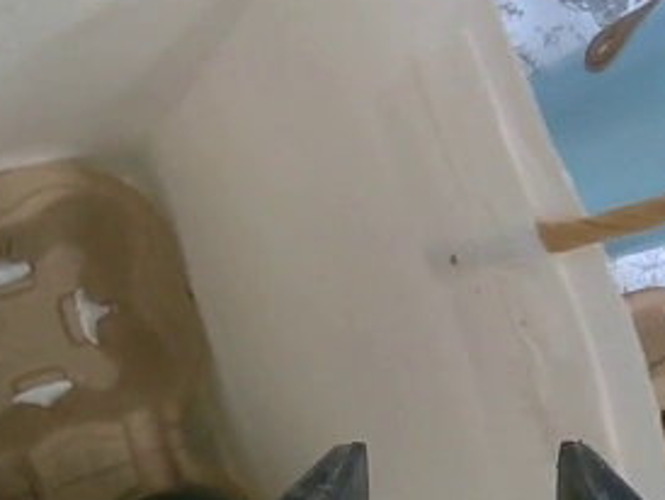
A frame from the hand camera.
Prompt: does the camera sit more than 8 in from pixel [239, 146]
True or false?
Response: True

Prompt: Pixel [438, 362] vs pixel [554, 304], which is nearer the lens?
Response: Pixel [554, 304]

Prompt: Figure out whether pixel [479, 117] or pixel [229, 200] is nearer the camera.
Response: Pixel [479, 117]

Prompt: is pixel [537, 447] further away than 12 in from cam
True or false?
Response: False

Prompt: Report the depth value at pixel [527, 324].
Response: 6.9 in

